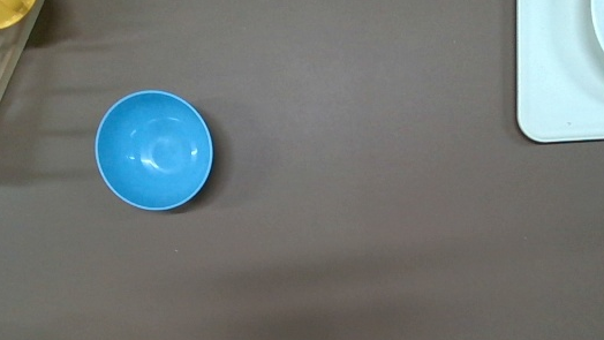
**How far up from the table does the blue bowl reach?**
As it sits, the blue bowl is 2.0 inches tall.

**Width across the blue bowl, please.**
Measured across, the blue bowl comes to 5.1 inches.

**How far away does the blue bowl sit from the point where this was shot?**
The blue bowl appears at a camera distance of 21.4 inches.

